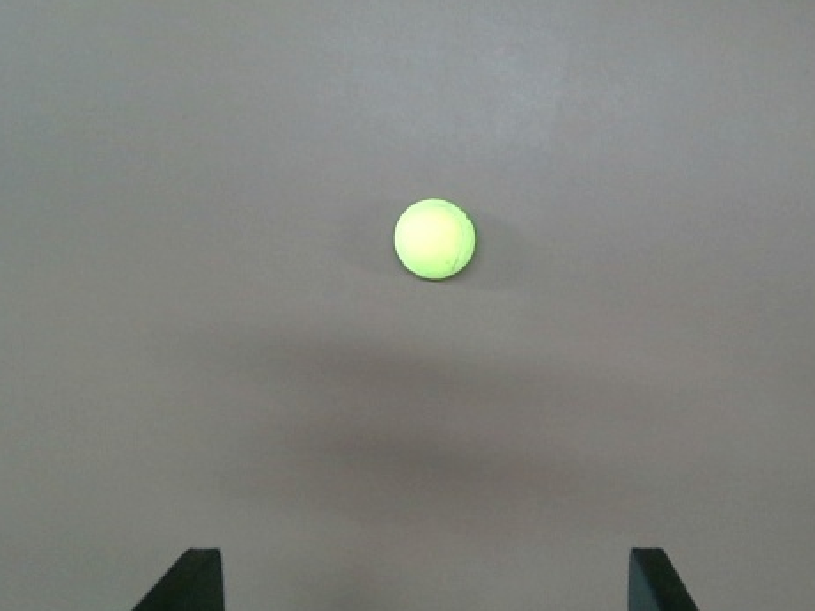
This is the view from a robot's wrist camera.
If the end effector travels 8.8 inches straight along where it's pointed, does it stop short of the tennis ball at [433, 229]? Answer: yes
